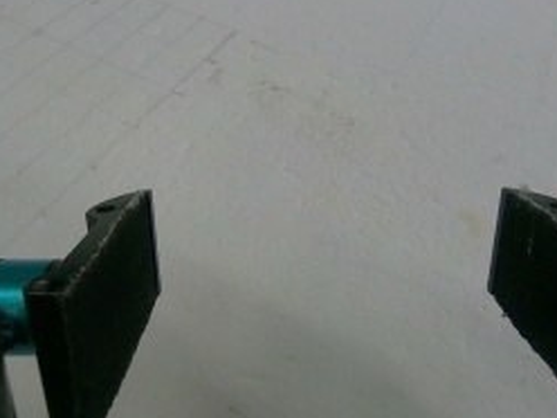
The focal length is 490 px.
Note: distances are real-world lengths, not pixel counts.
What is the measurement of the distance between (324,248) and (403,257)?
25mm

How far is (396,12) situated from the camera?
0.237 metres

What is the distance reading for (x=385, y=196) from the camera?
0.171 meters

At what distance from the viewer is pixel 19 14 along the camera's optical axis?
22.9cm

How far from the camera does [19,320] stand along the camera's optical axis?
2.84 inches

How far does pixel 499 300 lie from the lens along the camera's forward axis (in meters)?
0.099

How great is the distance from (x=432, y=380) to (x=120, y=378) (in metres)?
0.089

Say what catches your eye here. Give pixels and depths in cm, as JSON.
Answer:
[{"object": "white mat", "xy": [270, 79], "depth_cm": 20.5}]

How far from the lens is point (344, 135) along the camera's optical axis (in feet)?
0.615

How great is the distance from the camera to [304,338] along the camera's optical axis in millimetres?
141

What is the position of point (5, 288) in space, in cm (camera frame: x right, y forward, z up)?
(-4.2, 7.4, -1.2)

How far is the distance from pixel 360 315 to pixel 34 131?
13.8 cm

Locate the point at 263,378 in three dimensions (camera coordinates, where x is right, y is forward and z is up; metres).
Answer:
(-0.004, 0.134, -0.046)

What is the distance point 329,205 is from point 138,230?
0.088 m

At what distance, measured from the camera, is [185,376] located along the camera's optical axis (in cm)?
13.4

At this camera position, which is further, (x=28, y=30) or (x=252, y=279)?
(x=28, y=30)

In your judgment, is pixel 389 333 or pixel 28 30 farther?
pixel 28 30

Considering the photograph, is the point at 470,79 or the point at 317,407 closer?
the point at 317,407
